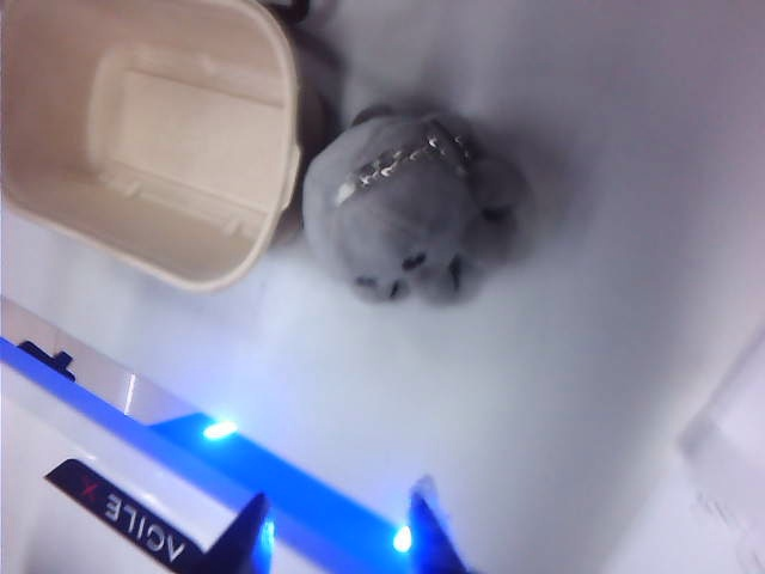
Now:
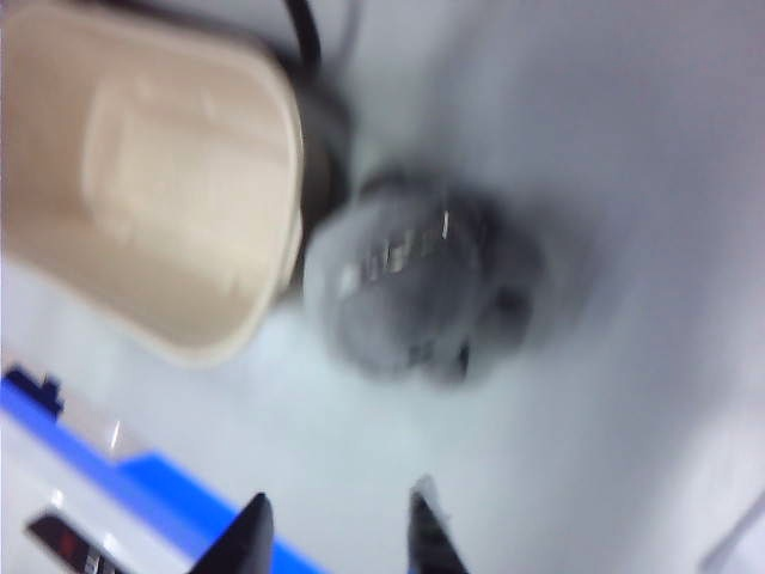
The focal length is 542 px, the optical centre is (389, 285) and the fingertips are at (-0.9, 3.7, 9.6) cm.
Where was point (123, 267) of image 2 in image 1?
[130, 215]
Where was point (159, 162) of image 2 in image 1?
[161, 120]
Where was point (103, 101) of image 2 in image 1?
[106, 72]
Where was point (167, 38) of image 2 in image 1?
out of view
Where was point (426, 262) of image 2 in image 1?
[414, 174]
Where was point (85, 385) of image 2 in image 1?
[97, 339]
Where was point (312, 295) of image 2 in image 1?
[311, 215]
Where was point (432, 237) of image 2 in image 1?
[419, 150]
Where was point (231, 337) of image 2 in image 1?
[236, 268]
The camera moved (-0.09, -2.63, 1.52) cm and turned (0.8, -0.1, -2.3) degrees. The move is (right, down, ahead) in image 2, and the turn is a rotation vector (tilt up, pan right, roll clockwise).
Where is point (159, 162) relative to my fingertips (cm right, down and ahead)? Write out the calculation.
In image 1: (161, 120)
Lens distortion: small
Corrected for the turn = (161, 120) rotated by (-0.8, 0.1, 2.3) degrees = (170, 119)
Parallax in y = 119 − 162 = -43 px
Pixels from centre = 119 − 285 = -166 px
Depth = (focal length × move down − pixels from centre × move ahead) / parallax = (542 × (-2.63) − (-166) × 1.52) / (-43) = (-1425.46 − (-252.32)) / (-43) = -1173.14 / (-43) = 27.3 cm
Right of the camera = (x − centre x) × depth / focal length = (159 − 389) × 27.3 / 542 = -11.6 cm
Down from the camera = (y − centre y) × depth / focal length = (162 − 285) × 27.3 / 542 = -6.2 cm
Offset = (right, down, depth) − fingertips = (-11.6, -6.2, 27.3) − (-0.9, 3.7, 9.6) = (-10.7, -9.9, 17.7) cm
Would closing now pinch that exact spot? no
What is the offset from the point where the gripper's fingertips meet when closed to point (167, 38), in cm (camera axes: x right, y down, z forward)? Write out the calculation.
In image 1: out of view, so can't triangulate
Depth by eye ≈ 20.9 cm
Right of the camera = (x − centre x) × depth / focal length = (167 − 389) × 20.9 / 542 = -8.6 cm
Down from the camera = (y − centre y) × depth / focal length = (38 − 285) × 20.9 / 542 = -9.5 cm
Offset = (right, down, depth) − fingertips = (-8.6, -9.5, 20.9) − (-0.9, 3.7, 9.6) = (-7.7, -13.2, 11.3) cm
Would closing now pinch that exact spot? no
